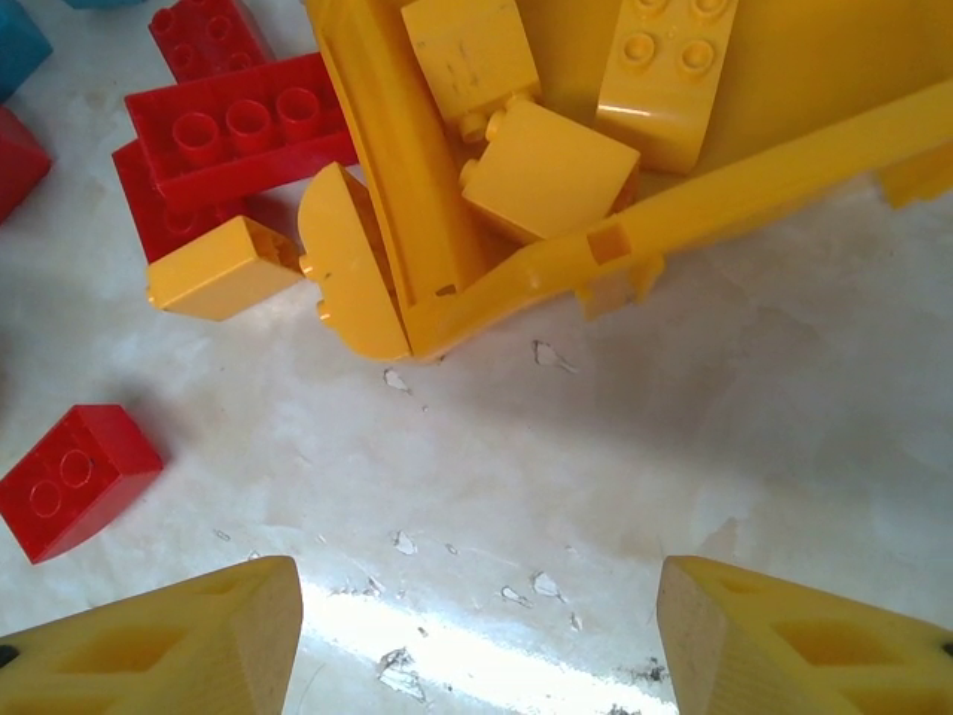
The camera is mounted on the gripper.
> Which way across the photo must the yellow lego at (240, 264) be dragged so that it reaches the red lego at (94, 462)? Answer right or left.
left
> Along the image's horizontal axis, which side of the yellow brick at (670, 43) do the jaws fall on?
left
> Looking at the frame, which way is the yellow brick at (670, 43) from the red lego at (94, 462), up or down?
up
> Where is the yellow lego at (240, 264) vertically in the frame compared to the yellow brick at (670, 43), up or down?
down
